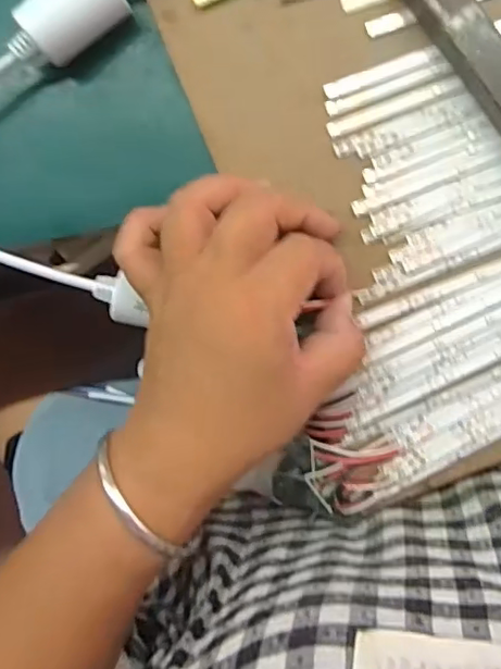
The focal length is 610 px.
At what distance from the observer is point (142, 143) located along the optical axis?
278mm

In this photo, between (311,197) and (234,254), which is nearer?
(234,254)

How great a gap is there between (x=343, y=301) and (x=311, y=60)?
110mm

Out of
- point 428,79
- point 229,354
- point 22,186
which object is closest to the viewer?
point 229,354

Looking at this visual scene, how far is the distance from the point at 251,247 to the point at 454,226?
0.096 meters

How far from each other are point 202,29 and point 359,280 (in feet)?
0.442

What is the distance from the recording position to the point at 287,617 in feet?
0.708

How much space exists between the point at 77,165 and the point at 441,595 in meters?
0.234

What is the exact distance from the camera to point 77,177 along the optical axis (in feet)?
0.934

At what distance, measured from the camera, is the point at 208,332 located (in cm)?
23.1

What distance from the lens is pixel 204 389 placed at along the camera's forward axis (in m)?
0.230

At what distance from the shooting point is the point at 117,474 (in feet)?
0.820

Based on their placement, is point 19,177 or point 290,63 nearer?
point 290,63

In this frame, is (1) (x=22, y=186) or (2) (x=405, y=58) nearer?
(2) (x=405, y=58)

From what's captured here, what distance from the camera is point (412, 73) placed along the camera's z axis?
258 mm

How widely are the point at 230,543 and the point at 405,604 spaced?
0.113 m

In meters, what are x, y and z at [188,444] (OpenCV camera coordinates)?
(-0.022, 0.039, 0.233)

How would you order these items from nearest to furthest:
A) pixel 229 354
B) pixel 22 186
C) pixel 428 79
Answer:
pixel 229 354 < pixel 428 79 < pixel 22 186

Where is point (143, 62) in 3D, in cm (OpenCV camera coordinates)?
(-4.9, -12.9, 27.7)

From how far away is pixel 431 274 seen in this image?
26.8cm

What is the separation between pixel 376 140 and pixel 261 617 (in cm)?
19.6

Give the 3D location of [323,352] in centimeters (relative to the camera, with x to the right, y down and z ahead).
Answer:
(3.1, 0.6, 25.2)

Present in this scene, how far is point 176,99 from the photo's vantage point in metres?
0.277
